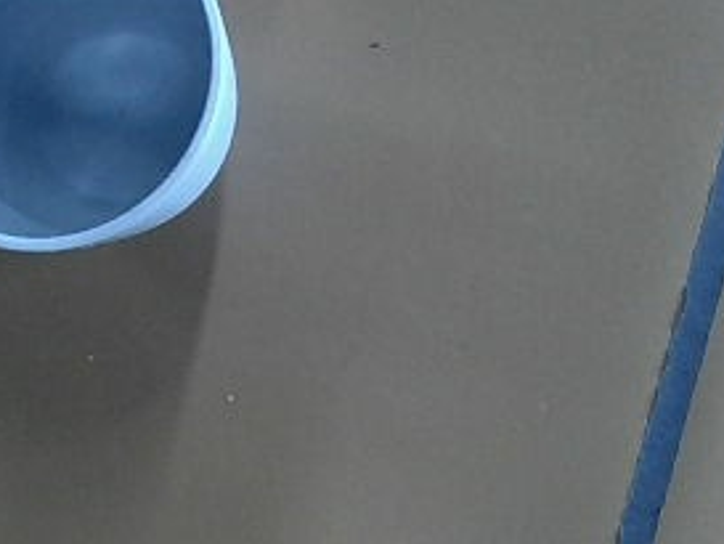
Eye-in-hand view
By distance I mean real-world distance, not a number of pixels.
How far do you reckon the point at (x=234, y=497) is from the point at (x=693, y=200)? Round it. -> It comes to 6 inches.
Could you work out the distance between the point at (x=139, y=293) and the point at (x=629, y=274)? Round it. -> Estimated: 6 inches.
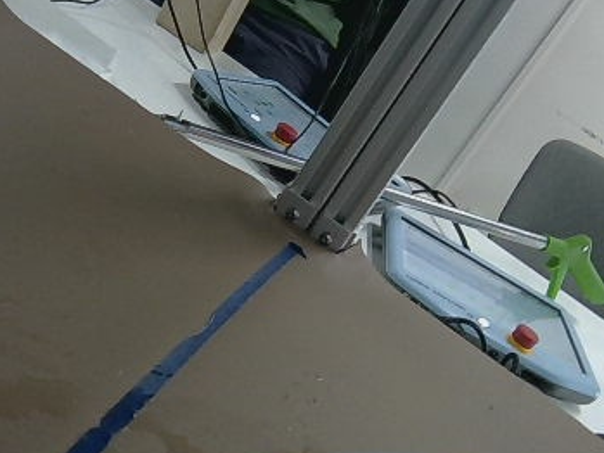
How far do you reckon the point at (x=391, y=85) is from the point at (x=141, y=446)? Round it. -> It comes to 13 inches.
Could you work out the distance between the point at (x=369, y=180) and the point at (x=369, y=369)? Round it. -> Estimated: 6 inches.
